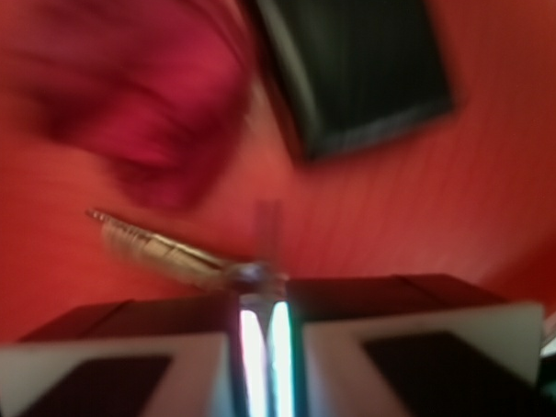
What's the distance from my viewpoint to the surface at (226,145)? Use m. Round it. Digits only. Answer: 0.09
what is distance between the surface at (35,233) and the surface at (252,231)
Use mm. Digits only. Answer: 69
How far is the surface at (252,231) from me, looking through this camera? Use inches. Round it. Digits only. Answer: 4
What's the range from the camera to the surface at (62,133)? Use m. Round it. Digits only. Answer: 0.09
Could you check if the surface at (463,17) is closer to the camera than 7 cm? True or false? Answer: False
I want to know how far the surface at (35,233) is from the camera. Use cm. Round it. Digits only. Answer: 9
